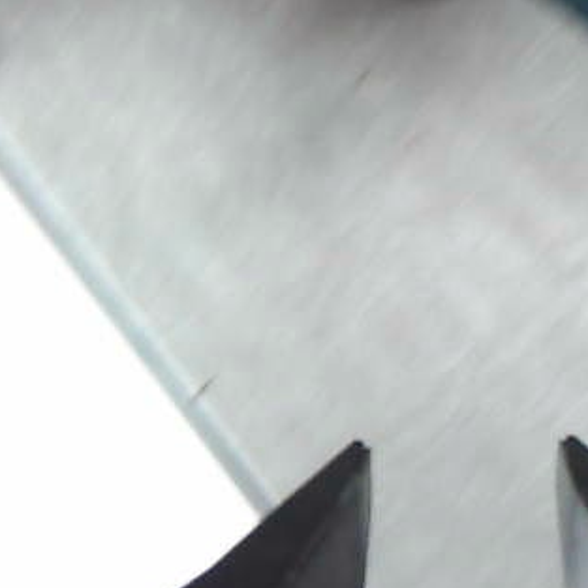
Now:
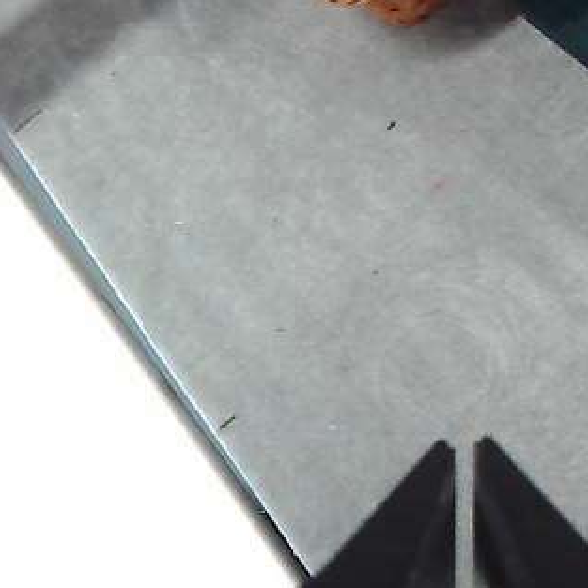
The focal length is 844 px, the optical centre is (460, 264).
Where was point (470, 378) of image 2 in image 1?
[451, 340]
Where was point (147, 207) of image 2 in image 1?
[111, 167]
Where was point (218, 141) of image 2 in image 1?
[184, 97]
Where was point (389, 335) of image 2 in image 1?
[367, 297]
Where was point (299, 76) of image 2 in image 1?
[267, 25]
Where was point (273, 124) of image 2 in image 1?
[240, 78]
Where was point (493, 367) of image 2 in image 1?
[474, 328]
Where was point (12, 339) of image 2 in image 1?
out of view
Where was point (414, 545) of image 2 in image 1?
on the gripper
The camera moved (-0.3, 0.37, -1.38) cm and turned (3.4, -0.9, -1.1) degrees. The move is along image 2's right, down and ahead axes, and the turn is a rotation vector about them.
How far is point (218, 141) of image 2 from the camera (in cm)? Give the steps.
In image 1: (184, 97)
Lens distortion: small
Corrected for the turn = (184, 97) rotated by (-3.4, 0.9, 1.1) degrees = (204, 144)
Parallax in x = 204 - 218 = -14 px
Pixels from centre = 204 - 460 = -256 px
Depth = (focal length * move right - pixels from centre * move ahead) / parallax = (844 * (-0.3) - (-256) * (-1.38)) / (-14) = (-253.2 - 353.28) / (-14) = -606.48 / (-14) = 43.3 cm
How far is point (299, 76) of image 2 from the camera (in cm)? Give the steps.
In image 1: (267, 25)
Lens distortion: small
Corrected for the turn = (267, 25) rotated by (-3.4, 0.9, 1.1) degrees = (288, 76)
Parallax in x = 288 - 299 = -11 px
Pixels from centre = 288 - 460 = -172 px
Depth = (focal length * move right - pixels from centre * move ahead) / parallax = (844 * (-0.3) - (-172) * (-1.38)) / (-11) = (-253.2 - 237.36) / (-11) = -490.56 / (-11) = 44.6 cm
